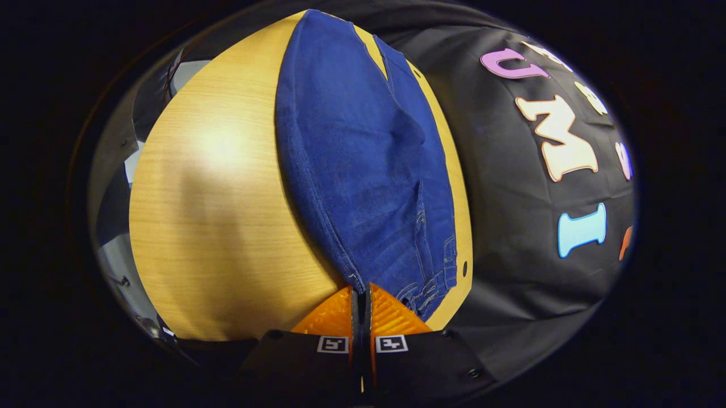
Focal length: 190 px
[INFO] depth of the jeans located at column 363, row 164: 0.178 m.
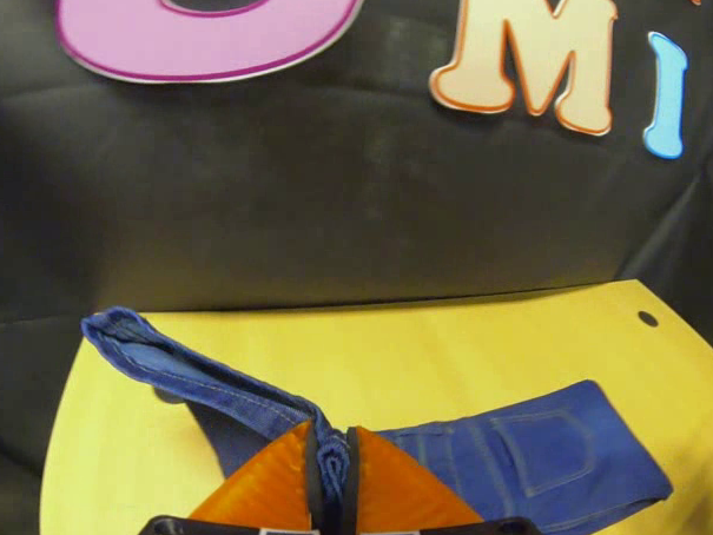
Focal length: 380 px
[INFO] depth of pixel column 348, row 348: 0.464 m.
